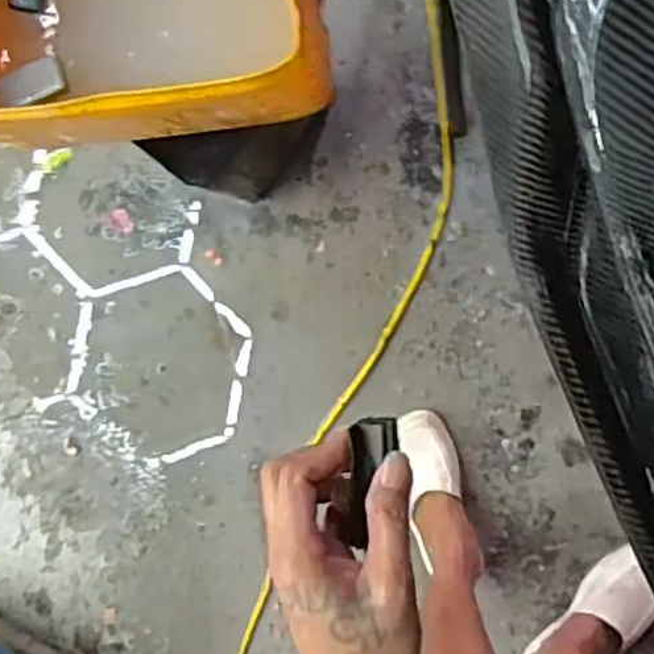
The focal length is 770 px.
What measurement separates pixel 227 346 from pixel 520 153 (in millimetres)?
888

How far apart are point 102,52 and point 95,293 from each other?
1.764ft

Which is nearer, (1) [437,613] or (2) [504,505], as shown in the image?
(1) [437,613]

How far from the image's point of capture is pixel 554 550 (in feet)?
3.892

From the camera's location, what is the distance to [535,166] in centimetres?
40.0

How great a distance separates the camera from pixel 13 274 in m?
1.259

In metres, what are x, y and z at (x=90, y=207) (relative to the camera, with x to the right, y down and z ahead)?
(-0.383, -0.195, 1.235)

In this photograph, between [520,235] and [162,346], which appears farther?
[162,346]

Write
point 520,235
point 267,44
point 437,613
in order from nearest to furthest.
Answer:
point 520,235 → point 267,44 → point 437,613

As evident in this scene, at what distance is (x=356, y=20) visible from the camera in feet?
3.800

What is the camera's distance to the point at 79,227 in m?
1.237

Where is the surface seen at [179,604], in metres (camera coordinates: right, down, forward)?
(-0.242, 0.453, 1.284)

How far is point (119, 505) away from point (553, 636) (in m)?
0.700

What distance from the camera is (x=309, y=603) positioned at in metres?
0.376

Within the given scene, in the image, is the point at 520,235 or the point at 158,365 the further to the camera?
the point at 158,365

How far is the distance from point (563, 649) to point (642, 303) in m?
0.878

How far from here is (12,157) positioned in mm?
1209

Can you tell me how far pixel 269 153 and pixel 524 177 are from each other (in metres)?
0.753

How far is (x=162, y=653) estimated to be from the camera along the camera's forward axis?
1290 millimetres

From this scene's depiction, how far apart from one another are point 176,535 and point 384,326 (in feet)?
1.601

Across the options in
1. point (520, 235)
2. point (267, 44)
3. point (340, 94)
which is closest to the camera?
point (520, 235)

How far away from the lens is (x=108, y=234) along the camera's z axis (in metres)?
1.226

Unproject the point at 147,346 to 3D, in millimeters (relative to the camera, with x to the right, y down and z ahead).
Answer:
(-293, 29, 1251)
